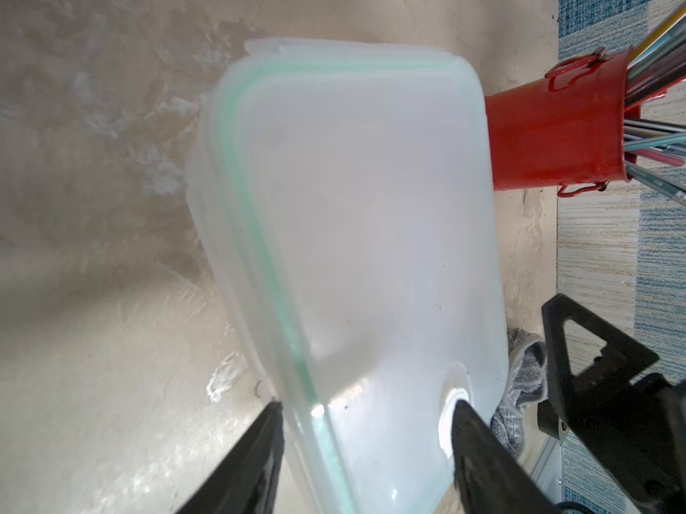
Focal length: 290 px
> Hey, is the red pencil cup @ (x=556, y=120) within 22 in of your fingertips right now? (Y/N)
Y
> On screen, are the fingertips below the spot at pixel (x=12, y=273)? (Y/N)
Y
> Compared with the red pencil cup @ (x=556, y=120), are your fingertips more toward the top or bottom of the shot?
bottom
